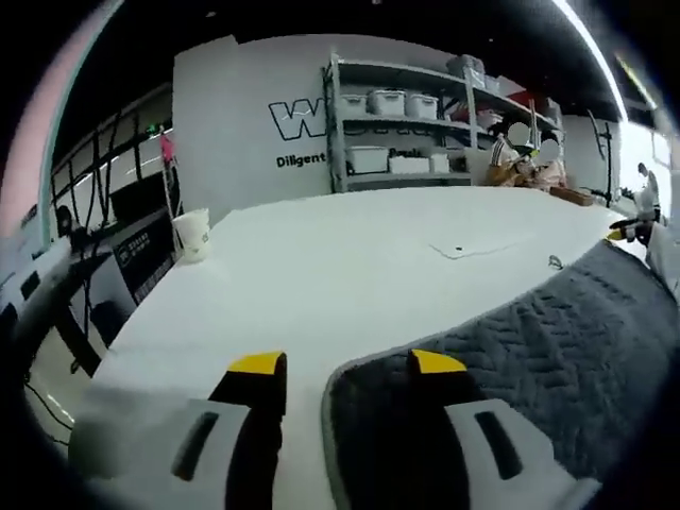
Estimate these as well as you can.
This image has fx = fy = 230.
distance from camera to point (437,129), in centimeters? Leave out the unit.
243.1

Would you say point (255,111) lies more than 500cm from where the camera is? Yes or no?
No.

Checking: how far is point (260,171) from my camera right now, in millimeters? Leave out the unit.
2189

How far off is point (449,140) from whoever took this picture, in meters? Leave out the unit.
2.505

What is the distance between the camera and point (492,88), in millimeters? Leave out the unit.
1805

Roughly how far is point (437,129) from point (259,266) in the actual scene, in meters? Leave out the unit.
3.005

